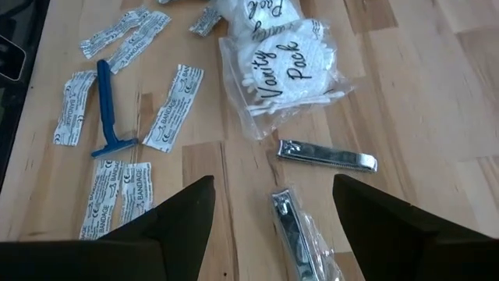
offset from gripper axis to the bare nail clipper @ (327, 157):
right 4.8 centimeters, then down 2.8 centimeters
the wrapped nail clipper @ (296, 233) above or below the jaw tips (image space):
below
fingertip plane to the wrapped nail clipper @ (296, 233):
5.3 centimeters
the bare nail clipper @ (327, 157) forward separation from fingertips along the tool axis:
8.9 centimeters
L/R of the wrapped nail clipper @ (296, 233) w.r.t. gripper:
right
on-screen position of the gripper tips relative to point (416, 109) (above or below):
below
